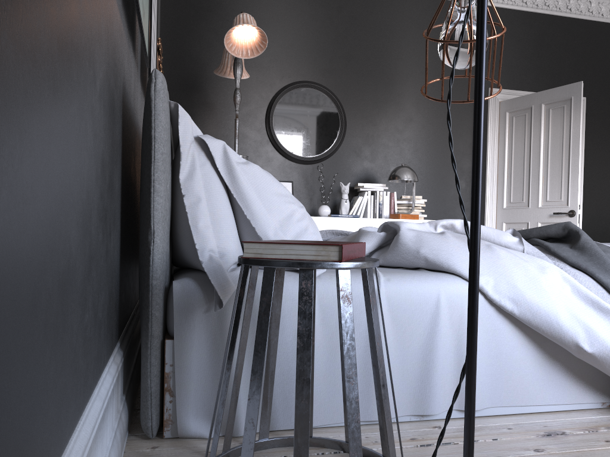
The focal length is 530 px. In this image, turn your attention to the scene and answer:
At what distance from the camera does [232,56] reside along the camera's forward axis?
14.8 feet

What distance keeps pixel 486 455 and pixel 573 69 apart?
6.36 m

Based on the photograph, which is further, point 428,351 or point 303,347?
point 428,351

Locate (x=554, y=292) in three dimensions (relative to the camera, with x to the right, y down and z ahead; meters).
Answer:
(1.00, 0.21, 2.12)

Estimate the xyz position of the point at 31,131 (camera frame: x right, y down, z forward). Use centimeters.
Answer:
(-37, -15, 72)

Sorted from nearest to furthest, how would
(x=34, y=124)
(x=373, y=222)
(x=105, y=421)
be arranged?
(x=34, y=124) → (x=105, y=421) → (x=373, y=222)

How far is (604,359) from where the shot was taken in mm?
2038

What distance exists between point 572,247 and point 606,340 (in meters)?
0.54

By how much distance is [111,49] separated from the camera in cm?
155

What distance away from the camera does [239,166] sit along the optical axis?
2.06 m

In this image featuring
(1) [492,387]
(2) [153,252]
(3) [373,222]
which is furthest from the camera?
(3) [373,222]

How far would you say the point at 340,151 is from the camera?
600 centimetres

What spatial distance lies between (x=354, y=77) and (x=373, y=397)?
470cm

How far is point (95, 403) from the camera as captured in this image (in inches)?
51.8

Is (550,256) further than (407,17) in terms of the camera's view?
No

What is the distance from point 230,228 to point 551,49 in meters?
6.20

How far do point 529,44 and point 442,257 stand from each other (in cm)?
549

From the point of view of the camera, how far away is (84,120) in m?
1.14

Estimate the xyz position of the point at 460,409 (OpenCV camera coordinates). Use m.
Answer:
(0.62, 0.68, 2.11)

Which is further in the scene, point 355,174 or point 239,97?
point 355,174

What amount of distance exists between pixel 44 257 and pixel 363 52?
5.77 metres

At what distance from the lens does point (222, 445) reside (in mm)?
1814

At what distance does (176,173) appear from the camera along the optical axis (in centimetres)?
202
